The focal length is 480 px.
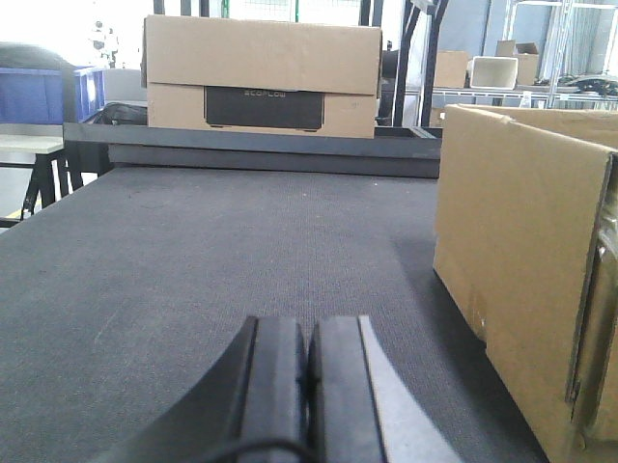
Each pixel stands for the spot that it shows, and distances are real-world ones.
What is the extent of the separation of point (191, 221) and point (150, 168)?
14.12 inches

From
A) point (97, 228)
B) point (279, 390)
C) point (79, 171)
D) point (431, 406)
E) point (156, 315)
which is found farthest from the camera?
point (79, 171)

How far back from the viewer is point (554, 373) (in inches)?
10.96

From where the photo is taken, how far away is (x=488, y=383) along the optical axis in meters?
0.357

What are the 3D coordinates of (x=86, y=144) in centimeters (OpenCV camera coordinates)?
(-42.4, -13.4, 97.4)

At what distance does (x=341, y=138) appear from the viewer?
0.978 meters

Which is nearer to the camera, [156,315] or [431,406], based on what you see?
[431,406]

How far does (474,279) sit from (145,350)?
280 millimetres

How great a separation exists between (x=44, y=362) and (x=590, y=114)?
533mm

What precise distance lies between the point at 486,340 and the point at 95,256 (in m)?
0.422

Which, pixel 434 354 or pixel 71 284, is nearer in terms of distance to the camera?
pixel 434 354

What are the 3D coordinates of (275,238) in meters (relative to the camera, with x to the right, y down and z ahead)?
(-0.028, 0.037, 0.630)

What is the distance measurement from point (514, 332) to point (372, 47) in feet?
2.410

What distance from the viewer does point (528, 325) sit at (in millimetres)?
313

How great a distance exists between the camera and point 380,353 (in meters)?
0.090

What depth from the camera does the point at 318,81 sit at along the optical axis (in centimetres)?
95.9

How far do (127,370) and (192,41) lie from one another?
2.367ft

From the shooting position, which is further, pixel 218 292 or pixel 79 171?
pixel 79 171

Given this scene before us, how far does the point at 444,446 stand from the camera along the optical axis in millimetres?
68

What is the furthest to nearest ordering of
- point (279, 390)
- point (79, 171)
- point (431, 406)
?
point (79, 171) → point (431, 406) → point (279, 390)

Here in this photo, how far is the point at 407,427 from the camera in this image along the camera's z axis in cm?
7.0

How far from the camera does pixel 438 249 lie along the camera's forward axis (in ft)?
1.745

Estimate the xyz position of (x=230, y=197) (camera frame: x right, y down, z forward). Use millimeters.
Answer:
(-112, -23, 803)
